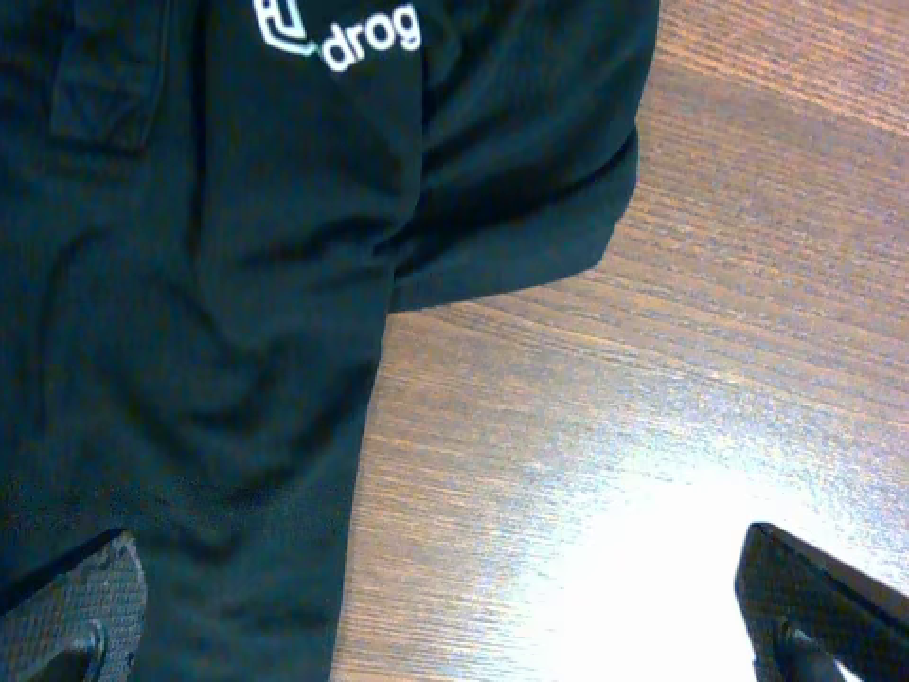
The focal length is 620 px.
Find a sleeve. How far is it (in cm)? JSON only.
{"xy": [538, 65], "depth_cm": 18.2}
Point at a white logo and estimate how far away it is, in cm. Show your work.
Location: (381, 31)
Edges: (261, 35), (420, 37)
Apparent span = sqrt((420 - 261)^2 + (37 - 35)^2) = 159 px
Physical span ≈ 4.5 cm
Distance from the camera = focal length * physical span / apparent span = 620 * 4.5 / 159 = 17.5 cm
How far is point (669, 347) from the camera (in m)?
0.227
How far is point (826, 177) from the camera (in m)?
0.219
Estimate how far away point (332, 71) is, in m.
0.177
